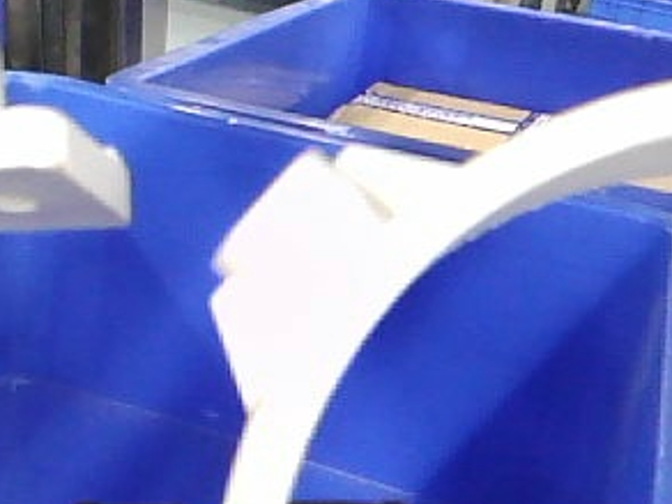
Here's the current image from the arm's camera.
> The point at x=132, y=86 is how far from the point at x=192, y=383 (centimeters)? Roughly is fine. Format: JSON
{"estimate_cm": 15}
> Depth reading at the point at x=132, y=86 (centimeters)? Roughly is fine. Format: JSON
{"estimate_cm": 54}
> Who is nearer to the camera, the point at x=192, y=383 or the point at x=631, y=311? Format: JSON
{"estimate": "point at x=631, y=311"}
> Tell me which of the point at x=571, y=401 and the point at x=553, y=134 sits nearer to the lens. Format: JSON
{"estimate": "point at x=553, y=134"}
> In this picture, how far from the camera is the point at x=334, y=84 (centimeters)? Roughly is fine. Format: JSON
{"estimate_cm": 89}
> For this image, determine the depth of the point at x=424, y=219. (Unit: centimeters) Roughly is fine. Format: JSON
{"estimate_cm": 11}
